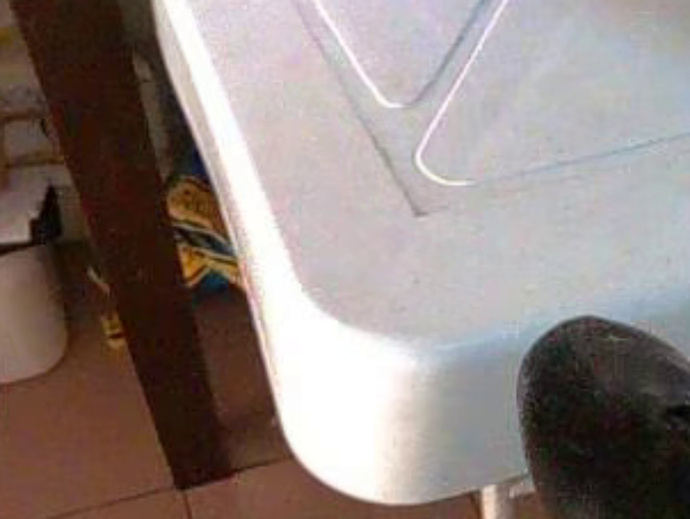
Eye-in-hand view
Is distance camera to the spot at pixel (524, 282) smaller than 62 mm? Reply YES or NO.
NO
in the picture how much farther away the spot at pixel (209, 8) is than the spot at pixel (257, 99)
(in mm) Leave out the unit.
30
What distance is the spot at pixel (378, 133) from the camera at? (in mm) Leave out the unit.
179
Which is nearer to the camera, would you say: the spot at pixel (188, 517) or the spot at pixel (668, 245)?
spot at pixel (668, 245)
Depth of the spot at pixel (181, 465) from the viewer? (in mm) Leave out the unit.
843
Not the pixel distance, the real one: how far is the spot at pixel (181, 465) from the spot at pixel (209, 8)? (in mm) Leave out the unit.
682
